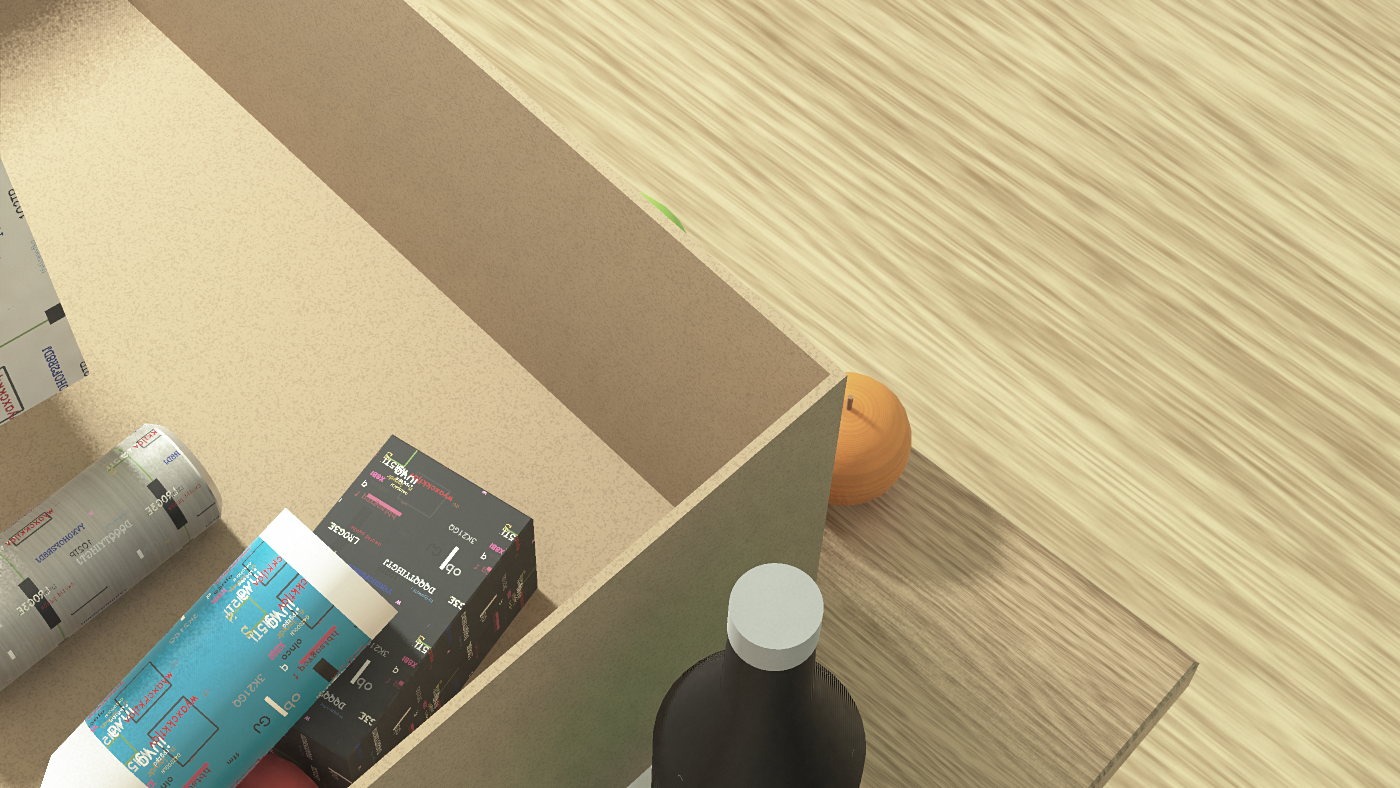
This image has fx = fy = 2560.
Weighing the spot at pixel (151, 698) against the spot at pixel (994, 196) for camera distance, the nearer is the spot at pixel (151, 698).
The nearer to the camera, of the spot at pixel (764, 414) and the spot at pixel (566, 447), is the spot at pixel (764, 414).
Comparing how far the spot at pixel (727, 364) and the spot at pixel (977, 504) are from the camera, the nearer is the spot at pixel (727, 364).
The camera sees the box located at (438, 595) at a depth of 41.8 inches.
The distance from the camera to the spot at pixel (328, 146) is 47.5 inches.
